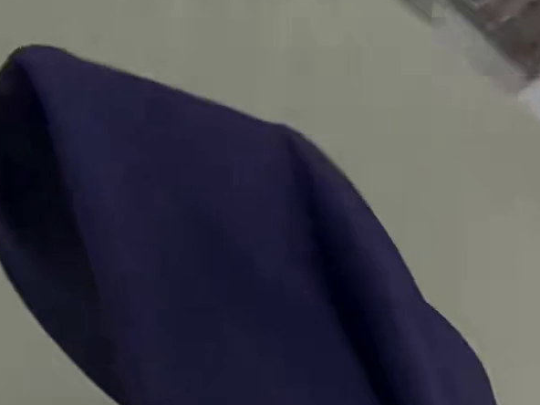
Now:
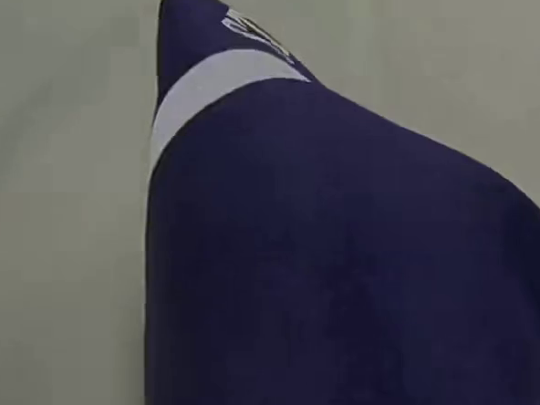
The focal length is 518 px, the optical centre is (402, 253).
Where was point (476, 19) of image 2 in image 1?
[387, 95]
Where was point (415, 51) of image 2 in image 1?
[319, 119]
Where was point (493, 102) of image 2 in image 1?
[390, 162]
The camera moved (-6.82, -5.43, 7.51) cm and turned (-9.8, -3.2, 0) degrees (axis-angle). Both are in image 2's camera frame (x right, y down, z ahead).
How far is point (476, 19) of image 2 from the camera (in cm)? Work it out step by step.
Match in image 1: (387, 95)
Lens distortion: too large to triangulate
Depth by eye ≈ 54.1 cm
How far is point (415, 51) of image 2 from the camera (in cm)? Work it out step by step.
Match in image 1: (319, 119)
Lens distortion: too large to triangulate
Depth by eye ≈ 41.5 cm
